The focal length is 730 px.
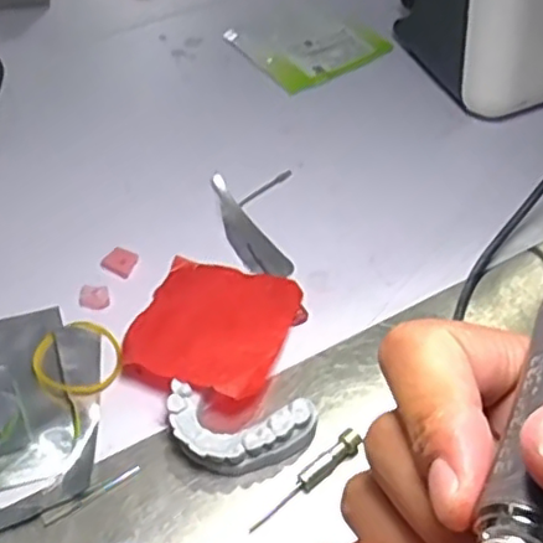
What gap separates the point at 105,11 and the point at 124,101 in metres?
0.102

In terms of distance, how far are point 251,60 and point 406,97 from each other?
0.347 feet

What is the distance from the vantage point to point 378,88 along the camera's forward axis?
0.495 metres

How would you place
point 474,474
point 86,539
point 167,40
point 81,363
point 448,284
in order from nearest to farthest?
point 474,474
point 86,539
point 81,363
point 448,284
point 167,40

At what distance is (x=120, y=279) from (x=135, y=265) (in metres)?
0.011

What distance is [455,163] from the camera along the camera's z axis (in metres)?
0.453

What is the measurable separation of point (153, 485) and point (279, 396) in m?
0.070

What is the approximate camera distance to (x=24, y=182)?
41.8 cm

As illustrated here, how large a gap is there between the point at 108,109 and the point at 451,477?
0.376 m

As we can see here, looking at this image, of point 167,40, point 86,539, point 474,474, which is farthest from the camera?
point 167,40

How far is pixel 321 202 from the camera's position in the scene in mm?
424

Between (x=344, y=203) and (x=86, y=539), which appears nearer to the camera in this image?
(x=86, y=539)

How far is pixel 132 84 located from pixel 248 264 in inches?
6.91

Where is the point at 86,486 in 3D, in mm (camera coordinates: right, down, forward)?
(-78, 90, 302)

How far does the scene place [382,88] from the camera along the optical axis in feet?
1.626

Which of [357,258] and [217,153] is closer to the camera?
[357,258]

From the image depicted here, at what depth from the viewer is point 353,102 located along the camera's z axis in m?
0.483

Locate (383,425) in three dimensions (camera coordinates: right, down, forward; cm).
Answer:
(2.8, 3.9, 18.4)

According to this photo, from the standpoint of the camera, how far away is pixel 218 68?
0.497m

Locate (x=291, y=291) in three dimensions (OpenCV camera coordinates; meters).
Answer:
(0.010, 0.010, 0.366)

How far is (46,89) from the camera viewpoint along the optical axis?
1.568 feet

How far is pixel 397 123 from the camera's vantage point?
476 mm

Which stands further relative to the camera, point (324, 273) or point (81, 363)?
point (324, 273)
